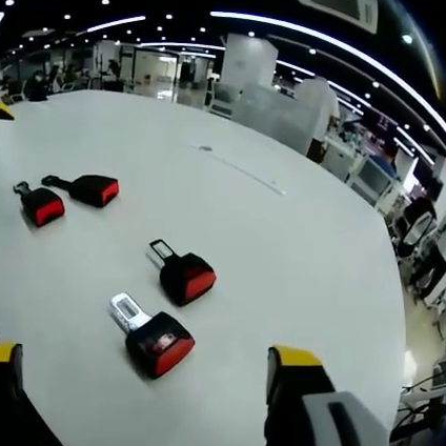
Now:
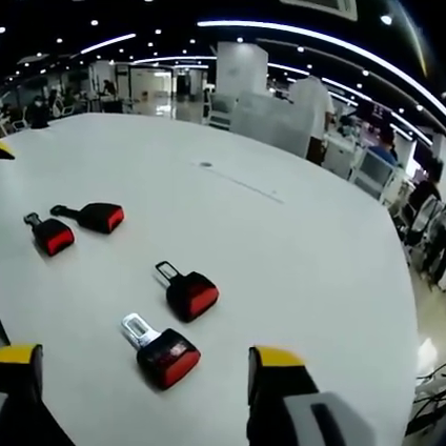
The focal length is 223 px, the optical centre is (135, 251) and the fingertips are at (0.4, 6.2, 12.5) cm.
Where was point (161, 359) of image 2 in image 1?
[154, 345]
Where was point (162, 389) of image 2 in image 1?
[152, 378]
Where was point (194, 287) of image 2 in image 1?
[190, 270]
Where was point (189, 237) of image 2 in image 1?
[186, 217]
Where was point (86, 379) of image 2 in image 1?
[70, 362]
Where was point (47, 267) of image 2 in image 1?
[34, 239]
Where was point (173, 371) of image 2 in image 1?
[165, 359]
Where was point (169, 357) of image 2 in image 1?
[162, 343]
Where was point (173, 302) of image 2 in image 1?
[166, 283]
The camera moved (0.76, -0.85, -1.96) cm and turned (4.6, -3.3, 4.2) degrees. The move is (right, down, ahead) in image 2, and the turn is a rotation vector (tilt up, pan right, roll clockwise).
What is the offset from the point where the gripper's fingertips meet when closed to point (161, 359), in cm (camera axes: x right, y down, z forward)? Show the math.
Match in image 1: (154, 345)
Lens distortion: too large to triangulate
Estimated depth ≈ 18.5 cm
Right of the camera ≈ 2.4 cm
Down from the camera ≈ 9.9 cm
Offset = (right, down, depth) - fingertips = (2.4, 9.9, 18.5) - (0.4, 6.2, 12.5) = (2.0, 3.7, 6.0) cm
Between the fingers? no
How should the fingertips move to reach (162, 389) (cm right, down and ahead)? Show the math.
Match in image 1: (152, 378)
Lens distortion: too large to triangulate
Estimated depth ≈ 18.7 cm
Right of the camera ≈ 2.7 cm
Down from the camera ≈ 13.6 cm
Offset = (right, down, depth) - fingertips = (2.7, 13.6, 18.7) - (0.4, 6.2, 12.5) = (2.3, 7.4, 6.2) cm
Between the fingers? no
